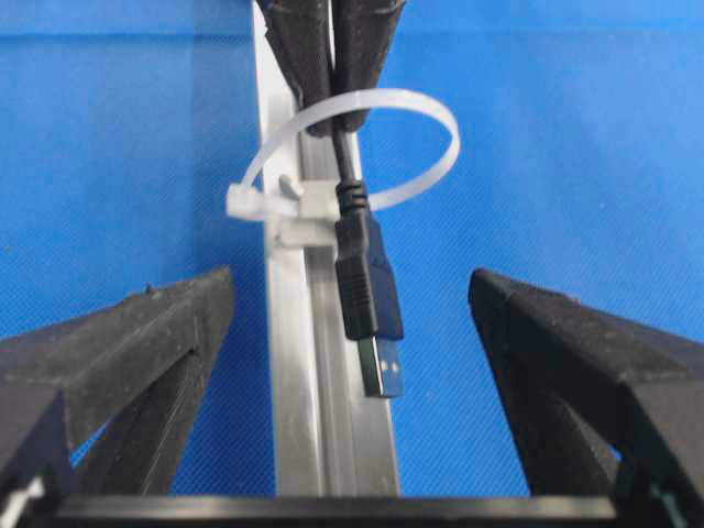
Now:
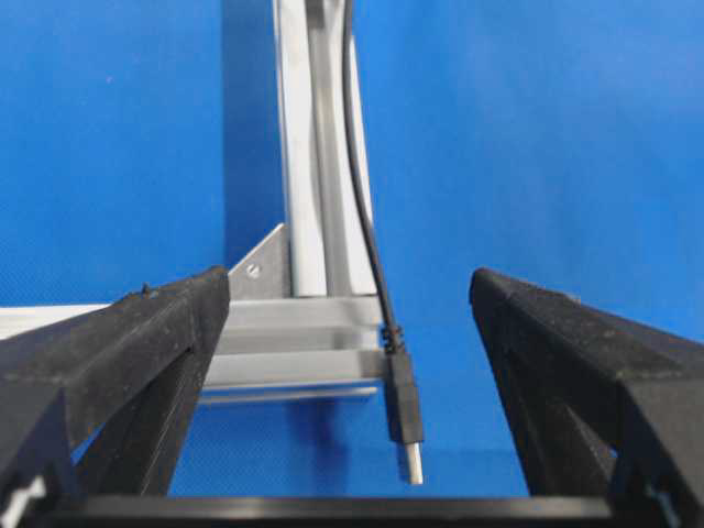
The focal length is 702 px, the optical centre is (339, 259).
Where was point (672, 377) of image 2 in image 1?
on the gripper
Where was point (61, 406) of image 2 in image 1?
on the gripper
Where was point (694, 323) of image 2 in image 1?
out of view
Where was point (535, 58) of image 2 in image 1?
[658, 263]
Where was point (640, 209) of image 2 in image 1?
out of view
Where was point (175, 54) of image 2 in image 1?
hidden
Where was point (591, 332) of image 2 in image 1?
on the gripper
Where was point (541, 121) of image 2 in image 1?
hidden
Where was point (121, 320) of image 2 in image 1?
on the gripper
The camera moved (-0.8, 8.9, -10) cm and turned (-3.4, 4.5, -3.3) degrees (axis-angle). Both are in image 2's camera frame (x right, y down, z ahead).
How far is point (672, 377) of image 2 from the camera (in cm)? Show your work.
Same point in image 1: it moves with the camera, so can't triangulate
Depth ~ 8.5 cm
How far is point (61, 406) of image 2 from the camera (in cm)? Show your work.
Same point in image 1: it moves with the camera, so can't triangulate
Depth ~ 8.0 cm
